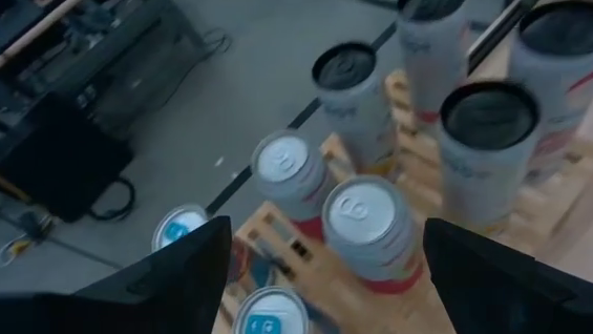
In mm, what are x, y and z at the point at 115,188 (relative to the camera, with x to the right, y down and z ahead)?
(-1196, 143, 2262)

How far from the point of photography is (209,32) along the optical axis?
2.98m

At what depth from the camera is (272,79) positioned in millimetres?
2296

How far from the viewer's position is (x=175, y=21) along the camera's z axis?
2568mm

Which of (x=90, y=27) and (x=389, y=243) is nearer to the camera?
(x=389, y=243)

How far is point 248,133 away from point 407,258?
189.0 cm

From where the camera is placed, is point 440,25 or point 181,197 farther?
point 181,197

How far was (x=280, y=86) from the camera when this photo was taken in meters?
2.22

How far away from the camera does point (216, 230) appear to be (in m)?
0.09

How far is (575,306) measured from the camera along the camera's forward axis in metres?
0.06

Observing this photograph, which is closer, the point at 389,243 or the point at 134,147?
the point at 389,243

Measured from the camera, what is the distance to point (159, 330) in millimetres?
62

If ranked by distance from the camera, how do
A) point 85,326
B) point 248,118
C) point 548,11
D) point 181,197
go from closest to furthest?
point 85,326 < point 548,11 < point 181,197 < point 248,118

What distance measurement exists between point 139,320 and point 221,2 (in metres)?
3.58

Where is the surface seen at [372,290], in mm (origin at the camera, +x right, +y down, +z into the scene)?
(71, 115, 312)

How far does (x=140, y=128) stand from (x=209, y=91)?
0.60 meters

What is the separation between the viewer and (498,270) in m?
0.07

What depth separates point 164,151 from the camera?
2.30 m

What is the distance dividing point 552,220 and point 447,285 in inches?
10.81

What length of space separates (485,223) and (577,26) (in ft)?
0.47

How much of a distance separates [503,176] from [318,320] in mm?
148

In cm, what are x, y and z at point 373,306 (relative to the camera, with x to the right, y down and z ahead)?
(7.3, 13.2, 31.7)

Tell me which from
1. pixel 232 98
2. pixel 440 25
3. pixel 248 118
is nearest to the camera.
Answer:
pixel 440 25
